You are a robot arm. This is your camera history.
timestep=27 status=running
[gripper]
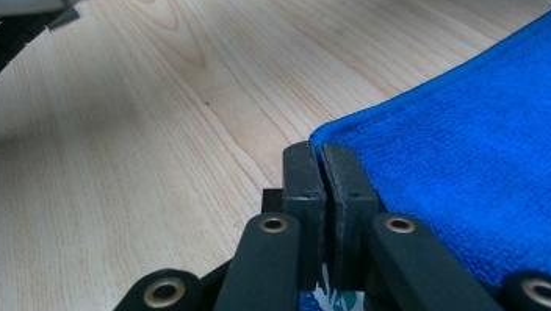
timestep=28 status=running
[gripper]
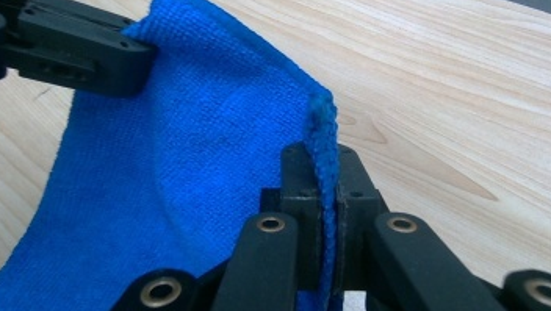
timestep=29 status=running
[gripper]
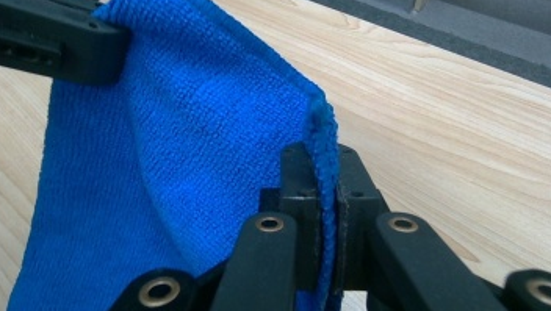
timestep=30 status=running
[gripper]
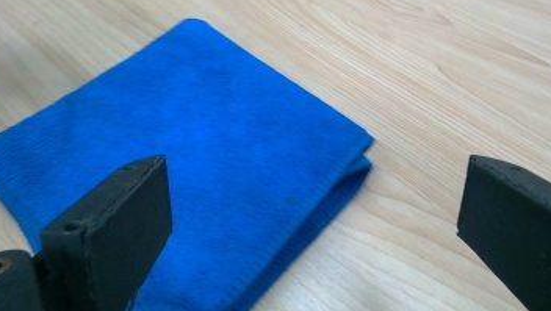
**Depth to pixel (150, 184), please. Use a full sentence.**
The z-distance from the camera to pixel (150, 184) is 0.083 m.

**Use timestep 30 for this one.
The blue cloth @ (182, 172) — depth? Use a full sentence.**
The blue cloth @ (182, 172) is at a depth of 0.170 m.

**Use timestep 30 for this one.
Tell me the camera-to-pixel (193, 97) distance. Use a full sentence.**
The estimated depth of pixel (193, 97) from the camera is 0.192 m.

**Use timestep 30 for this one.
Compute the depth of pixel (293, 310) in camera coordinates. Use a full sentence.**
Looking through the camera, pixel (293, 310) is about 0.149 m away.

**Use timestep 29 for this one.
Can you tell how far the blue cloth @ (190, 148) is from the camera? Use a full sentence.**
The camera is separated from the blue cloth @ (190, 148) by 0.113 m.

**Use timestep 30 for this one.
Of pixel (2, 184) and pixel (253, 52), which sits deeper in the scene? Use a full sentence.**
Of pixel (2, 184) and pixel (253, 52), the one sitting further away is pixel (253, 52).

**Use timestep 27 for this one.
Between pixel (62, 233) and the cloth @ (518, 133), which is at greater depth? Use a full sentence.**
Looking at pixel (62, 233) and the cloth @ (518, 133), the one further back is pixel (62, 233).

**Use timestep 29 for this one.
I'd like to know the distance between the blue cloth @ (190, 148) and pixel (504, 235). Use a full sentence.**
The real-world distance between the blue cloth @ (190, 148) and pixel (504, 235) is approximately 0.211 m.

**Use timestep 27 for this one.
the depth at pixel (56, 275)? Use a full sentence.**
The z-distance from the camera to pixel (56, 275) is 0.130 m.

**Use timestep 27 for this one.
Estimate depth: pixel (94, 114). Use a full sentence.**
The distance from the camera to pixel (94, 114) is 0.175 m.

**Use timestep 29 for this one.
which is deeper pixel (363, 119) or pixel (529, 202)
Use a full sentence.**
From the camera's viewpoint, the farther of pixel (363, 119) and pixel (529, 202) is pixel (363, 119).

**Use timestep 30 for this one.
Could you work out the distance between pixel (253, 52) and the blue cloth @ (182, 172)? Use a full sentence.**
A straight line from pixel (253, 52) to the blue cloth @ (182, 172) would be 0.116 m long.

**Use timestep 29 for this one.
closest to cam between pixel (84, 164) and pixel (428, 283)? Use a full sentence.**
Comparing how far pixel (84, 164) and pixel (428, 283) are from the camera, the nearer is pixel (428, 283).

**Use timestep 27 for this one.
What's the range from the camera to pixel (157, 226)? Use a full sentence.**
Pixel (157, 226) is at a depth of 0.135 m.

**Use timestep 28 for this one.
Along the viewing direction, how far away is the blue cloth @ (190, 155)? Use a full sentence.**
The estimated depth of the blue cloth @ (190, 155) from the camera is 0.133 m.

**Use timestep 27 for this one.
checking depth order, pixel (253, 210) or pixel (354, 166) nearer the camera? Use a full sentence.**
Of pixel (253, 210) and pixel (354, 166), the lower depth value goes to pixel (354, 166).

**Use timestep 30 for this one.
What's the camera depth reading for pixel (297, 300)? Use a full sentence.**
Pixel (297, 300) sits 0.151 m from the camera.

